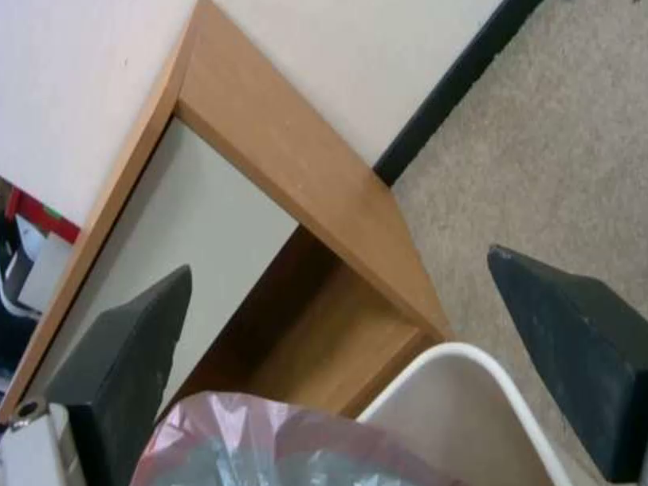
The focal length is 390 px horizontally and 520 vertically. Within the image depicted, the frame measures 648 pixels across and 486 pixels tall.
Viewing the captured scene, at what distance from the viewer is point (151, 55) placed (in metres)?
0.641

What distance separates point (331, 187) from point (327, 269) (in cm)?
20.4

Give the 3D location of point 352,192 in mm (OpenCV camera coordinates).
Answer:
(45, -60, 612)

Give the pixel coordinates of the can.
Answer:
(478, 364)

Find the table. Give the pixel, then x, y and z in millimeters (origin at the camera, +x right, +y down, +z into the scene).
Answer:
(287, 151), at (-46, -86, 488)

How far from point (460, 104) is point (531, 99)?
14.5 centimetres

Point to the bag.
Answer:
[287, 460]

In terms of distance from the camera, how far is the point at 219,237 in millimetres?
424

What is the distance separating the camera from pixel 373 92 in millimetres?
761

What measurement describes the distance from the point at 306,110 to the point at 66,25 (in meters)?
0.397

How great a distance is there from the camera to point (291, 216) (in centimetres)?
43.8

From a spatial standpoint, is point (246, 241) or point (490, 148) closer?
point (246, 241)

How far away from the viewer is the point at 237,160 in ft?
1.281

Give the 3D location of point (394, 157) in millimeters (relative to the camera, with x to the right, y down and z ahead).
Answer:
(144, -133, 807)

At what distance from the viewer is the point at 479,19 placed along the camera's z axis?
29.02 inches

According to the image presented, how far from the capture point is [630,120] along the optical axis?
20.42 inches

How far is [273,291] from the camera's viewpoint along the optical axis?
2.770 ft

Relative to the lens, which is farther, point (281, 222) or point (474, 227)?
point (474, 227)

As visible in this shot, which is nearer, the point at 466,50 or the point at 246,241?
the point at 246,241

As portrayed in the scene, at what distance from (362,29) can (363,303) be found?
36.9 cm
